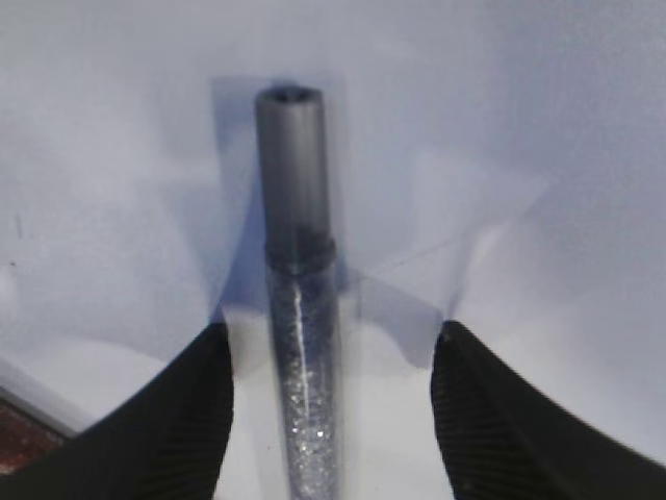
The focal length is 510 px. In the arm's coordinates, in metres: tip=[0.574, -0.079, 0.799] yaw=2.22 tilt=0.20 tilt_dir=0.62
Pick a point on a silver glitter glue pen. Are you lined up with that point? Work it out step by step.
Silver glitter glue pen: pixel (289, 111)
Spot straight below the gripper: (330, 337)
Offset right in the picture ≈ -0.007 m
Offset up in the picture ≈ 0.058 m
Picture right, in the arm's axes = (cos(yaw), sin(yaw)) = (cos(2.22), sin(2.22)) = (-0.605, 0.797)
Picture up, in the arm's axes = (-sin(yaw), cos(yaw)) = (-0.797, -0.605)
Move = offset right × picture right + offset up × picture up = -0.007 × (-0.605, 0.797) + 0.058 × (-0.797, -0.605) = (-0.042, -0.041) m
Target = tip + move = (0.574, -0.079) + (-0.042, -0.041) = (0.532, -0.120) m
Distance to move = √((-0.042)² + (-0.041)²) = 0.059 m
Lined up (within 0.02 m)? 0.059 ≥ 0.02, so no
